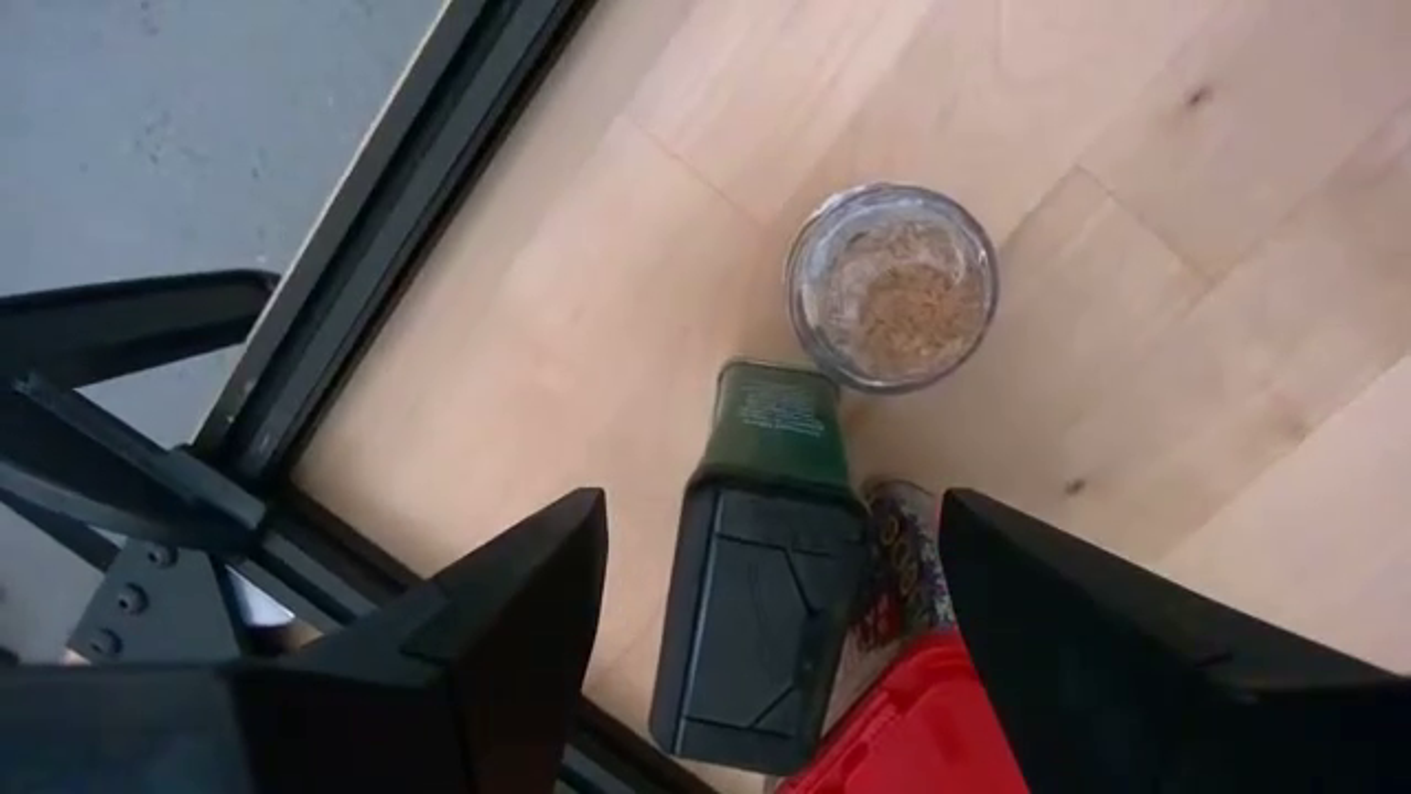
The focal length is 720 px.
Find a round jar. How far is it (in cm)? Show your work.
Location: (891, 281)
Opposite edges: (788, 288), (997, 288)
Size in pixels = 997 − 788 = 209 px
True size ≈ 3.8 cm
Distance from the camera = focal length × true size ÷ size in pixels = 720 × 3.8 ÷ 209 = 13.1 cm
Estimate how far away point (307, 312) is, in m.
0.18
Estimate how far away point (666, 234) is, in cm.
18.3
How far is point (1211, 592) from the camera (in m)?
0.20
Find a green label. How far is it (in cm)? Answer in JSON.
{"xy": [779, 428], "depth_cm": 13.9}
